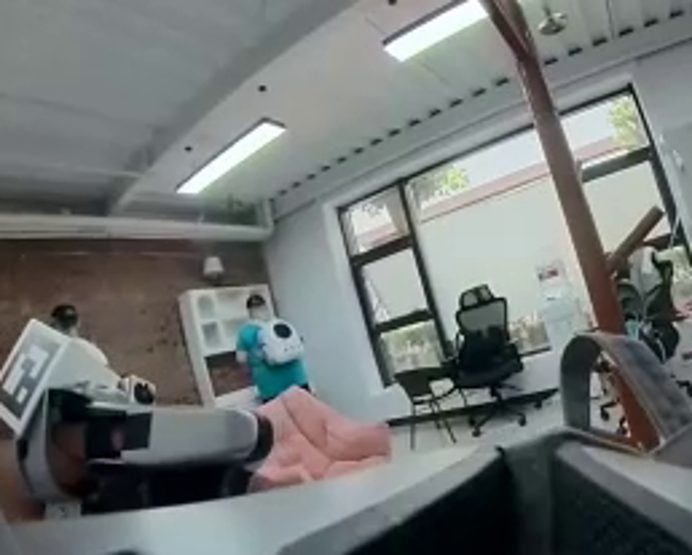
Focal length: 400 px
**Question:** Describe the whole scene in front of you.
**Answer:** I'm looking across a bright room with a brick wall, a white shelf unit and large dark-framed windows. Two people in dark caps are in the background on the left, and a black office chair stands near the windows. Closer to me are a crumpled pink cloth on a pale surface and some grey and black equipment.

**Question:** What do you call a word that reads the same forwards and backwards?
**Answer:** A palindrome.

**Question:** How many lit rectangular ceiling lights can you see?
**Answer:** Two.

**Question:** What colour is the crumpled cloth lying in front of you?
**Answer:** Pink.

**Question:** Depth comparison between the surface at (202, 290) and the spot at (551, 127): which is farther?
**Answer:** The surface at (202, 290), it's more distant.

